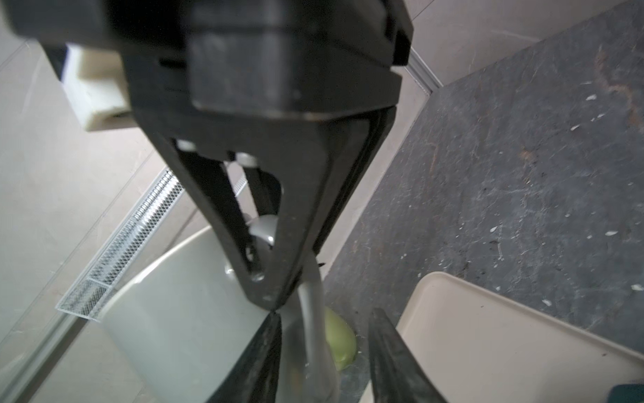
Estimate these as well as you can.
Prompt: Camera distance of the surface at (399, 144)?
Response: Approximately 70.9cm.

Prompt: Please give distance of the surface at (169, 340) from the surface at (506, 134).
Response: Approximately 49.6cm.

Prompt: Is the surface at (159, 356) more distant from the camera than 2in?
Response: Yep.

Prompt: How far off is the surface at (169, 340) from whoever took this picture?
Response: Approximately 9.3cm.

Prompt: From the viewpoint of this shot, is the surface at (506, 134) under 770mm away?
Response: Yep.

